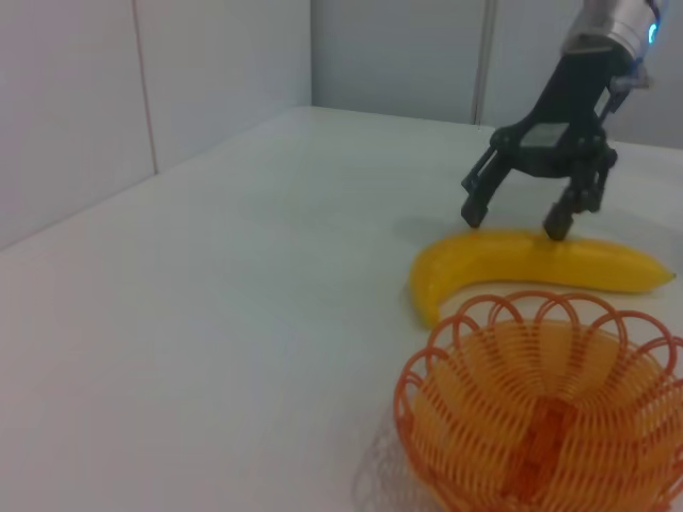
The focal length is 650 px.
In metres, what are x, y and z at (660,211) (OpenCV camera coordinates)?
(0.284, -0.041, 0.573)

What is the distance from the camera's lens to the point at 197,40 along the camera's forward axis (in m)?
0.663

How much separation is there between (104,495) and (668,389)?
25.8cm

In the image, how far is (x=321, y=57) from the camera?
0.886 metres

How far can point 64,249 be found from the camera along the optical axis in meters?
0.509

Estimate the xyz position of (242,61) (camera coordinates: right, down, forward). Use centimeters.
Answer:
(-10.4, -22.5, 74.3)

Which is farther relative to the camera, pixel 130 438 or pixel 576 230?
pixel 576 230

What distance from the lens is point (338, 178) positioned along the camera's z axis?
25.52 inches

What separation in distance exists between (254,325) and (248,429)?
0.310ft

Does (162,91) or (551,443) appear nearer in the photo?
(551,443)

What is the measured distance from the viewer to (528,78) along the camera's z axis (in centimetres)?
79.3

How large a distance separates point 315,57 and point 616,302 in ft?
1.925

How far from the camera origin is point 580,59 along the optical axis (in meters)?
0.454

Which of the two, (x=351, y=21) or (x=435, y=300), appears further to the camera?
(x=351, y=21)

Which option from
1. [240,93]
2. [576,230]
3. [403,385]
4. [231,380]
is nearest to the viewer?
[403,385]

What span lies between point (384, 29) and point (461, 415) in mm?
646

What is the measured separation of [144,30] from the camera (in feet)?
1.949

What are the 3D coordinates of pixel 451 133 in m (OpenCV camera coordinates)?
(0.142, -0.151, 0.786)

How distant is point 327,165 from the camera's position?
0.681 m

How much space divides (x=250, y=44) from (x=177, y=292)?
1.329 feet

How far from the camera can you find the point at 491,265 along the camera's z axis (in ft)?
1.455

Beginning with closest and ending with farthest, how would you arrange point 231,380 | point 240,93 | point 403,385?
point 403,385
point 231,380
point 240,93

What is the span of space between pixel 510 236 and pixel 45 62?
37.4cm
